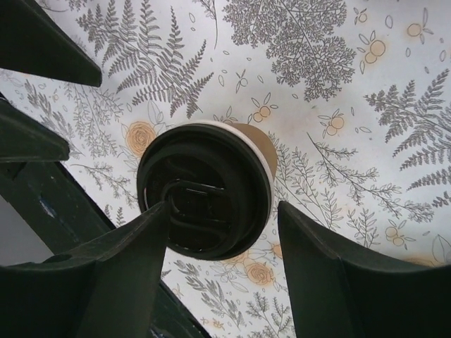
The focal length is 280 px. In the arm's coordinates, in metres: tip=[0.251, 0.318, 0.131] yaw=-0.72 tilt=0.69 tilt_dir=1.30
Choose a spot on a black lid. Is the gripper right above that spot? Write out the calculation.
Black lid: pixel (198, 167)
Where the gripper would land: (226, 204)
Gap right in the image ≈ -0.017 m
Gap up in the image ≈ 0.020 m
Image right, in the arm's axes = (cos(yaw), sin(yaw)) = (cos(-0.72), sin(-0.72)) = (0.752, -0.659)
Image up, in the arm's axes = (-sin(yaw), cos(yaw)) = (0.659, 0.752)
Move = gap right × image right + gap up × image up = -0.017 × (0.752, -0.659) + 0.020 × (0.659, 0.752) = (0.000, 0.026) m
Goal = tip + move = (0.251, 0.318) + (0.000, 0.026) = (0.251, 0.344) m
Distance to move = √(0.000² + 0.026²) = 0.026 m
Lined up (within 0.02 m)? 0.026 ≥ 0.02, so no
